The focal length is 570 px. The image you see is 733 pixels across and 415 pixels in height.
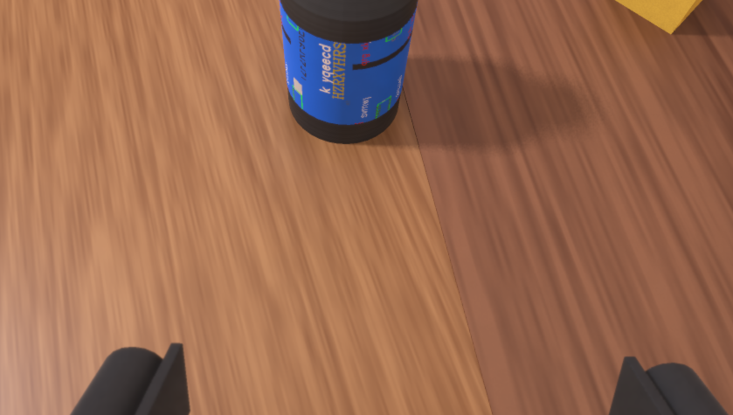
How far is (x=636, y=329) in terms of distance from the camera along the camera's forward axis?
22.7 cm

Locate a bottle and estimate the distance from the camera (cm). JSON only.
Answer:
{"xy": [346, 63], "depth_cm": 21.3}

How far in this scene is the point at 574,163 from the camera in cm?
26.2

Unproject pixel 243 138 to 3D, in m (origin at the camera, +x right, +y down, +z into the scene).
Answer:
(-0.055, -0.031, 0.259)

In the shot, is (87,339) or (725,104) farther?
(725,104)

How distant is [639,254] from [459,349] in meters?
0.090

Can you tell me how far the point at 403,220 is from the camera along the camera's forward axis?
0.245 metres

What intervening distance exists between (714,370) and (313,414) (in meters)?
0.155

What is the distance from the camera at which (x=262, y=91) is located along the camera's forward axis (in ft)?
0.891

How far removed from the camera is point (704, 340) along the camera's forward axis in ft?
0.745

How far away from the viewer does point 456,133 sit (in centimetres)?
26.6

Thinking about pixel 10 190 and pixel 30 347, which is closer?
pixel 30 347

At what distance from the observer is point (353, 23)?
0.196 m

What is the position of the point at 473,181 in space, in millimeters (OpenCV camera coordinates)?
(47, -12, 255)

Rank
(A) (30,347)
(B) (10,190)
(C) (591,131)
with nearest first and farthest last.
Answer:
(A) (30,347) → (B) (10,190) → (C) (591,131)

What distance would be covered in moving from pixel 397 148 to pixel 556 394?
121mm

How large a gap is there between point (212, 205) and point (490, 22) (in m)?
0.172

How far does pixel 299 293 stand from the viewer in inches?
8.93
